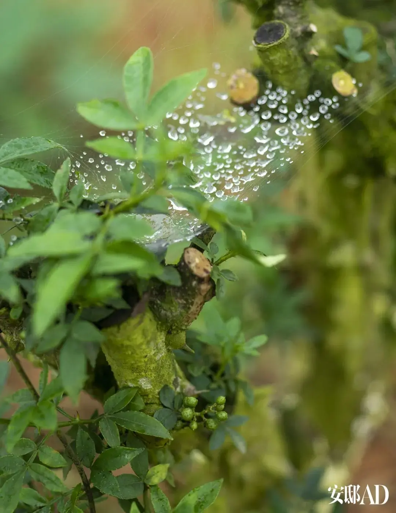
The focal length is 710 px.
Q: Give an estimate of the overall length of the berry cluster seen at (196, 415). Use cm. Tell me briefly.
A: The actual length of the berry cluster seen at (196, 415) is close to 3.4 centimeters.
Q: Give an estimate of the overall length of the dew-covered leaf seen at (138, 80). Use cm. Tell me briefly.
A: The actual length of the dew-covered leaf seen at (138, 80) is close to 3.6 centimeters.
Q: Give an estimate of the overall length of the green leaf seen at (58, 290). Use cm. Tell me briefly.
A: The actual length of the green leaf seen at (58, 290) is close to 4.0 centimeters.
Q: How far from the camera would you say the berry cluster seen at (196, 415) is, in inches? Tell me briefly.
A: From the viewpoint of this photo, the berry cluster seen at (196, 415) is 18.8 inches away.
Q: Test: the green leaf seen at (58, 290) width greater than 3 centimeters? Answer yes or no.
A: no
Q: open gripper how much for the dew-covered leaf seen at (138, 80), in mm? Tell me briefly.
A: Edge to edge, the dew-covered leaf seen at (138, 80) spans 14 millimeters.
